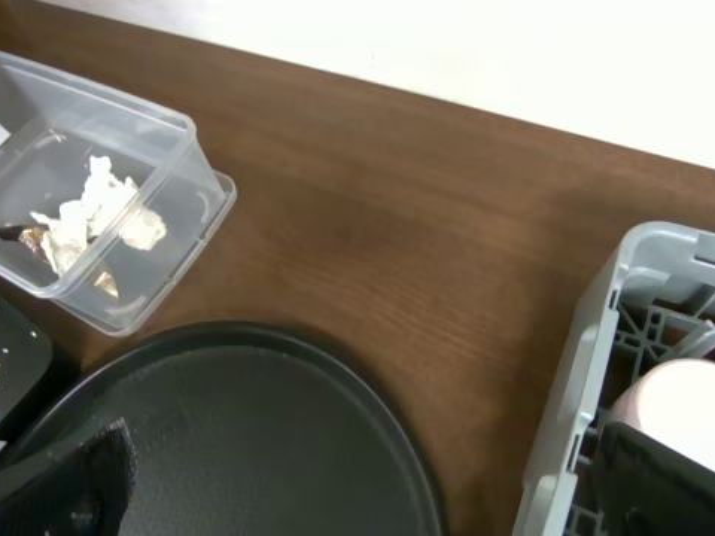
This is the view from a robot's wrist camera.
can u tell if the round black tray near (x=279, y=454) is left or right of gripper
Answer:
Left
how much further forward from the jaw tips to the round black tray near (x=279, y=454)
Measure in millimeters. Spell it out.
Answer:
Two hundred one millimetres
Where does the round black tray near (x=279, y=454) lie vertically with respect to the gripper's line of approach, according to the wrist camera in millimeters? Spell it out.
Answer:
Down: two hundred ten millimetres
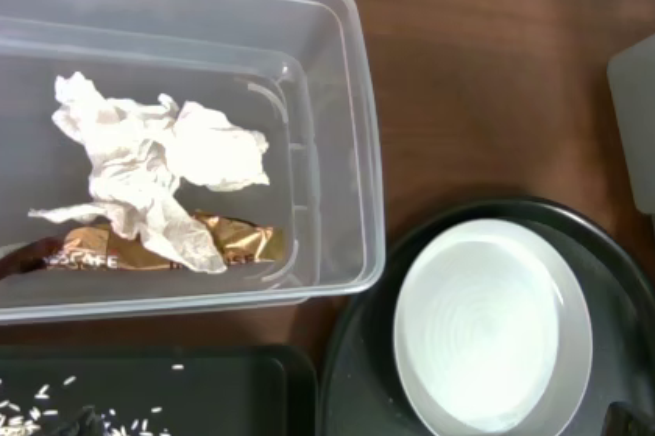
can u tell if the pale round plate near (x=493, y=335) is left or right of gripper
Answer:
Right
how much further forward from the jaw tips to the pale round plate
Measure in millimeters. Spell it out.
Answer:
Two hundred seventy-three millimetres
